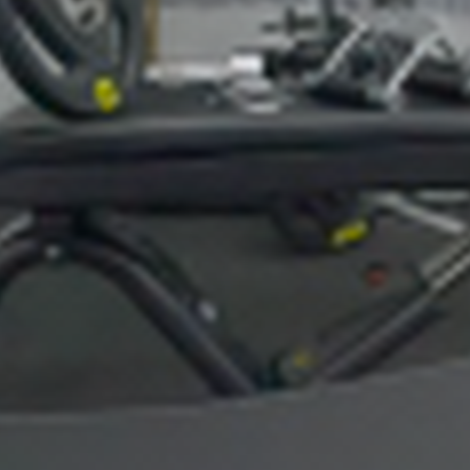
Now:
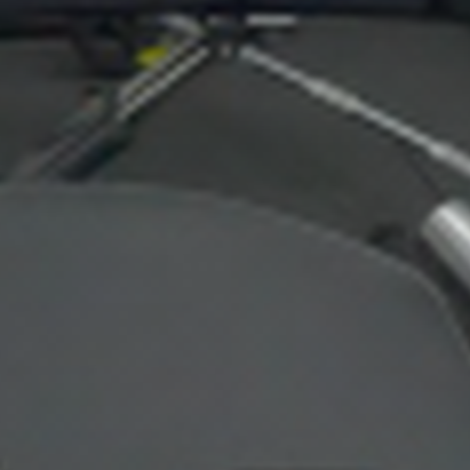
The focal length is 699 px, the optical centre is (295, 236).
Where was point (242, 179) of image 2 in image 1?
[466, 348]
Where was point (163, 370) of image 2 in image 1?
out of view
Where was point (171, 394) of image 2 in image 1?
out of view
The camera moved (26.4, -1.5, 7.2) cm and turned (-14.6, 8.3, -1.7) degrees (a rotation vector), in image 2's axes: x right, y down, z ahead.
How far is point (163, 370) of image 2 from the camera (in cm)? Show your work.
Same point in image 1: out of view, so can't triangulate
Depth by eye ≈ 26.0 cm
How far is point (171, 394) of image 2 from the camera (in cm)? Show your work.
Same point in image 1: out of view, so can't triangulate
Depth by eye ≈ 25.1 cm
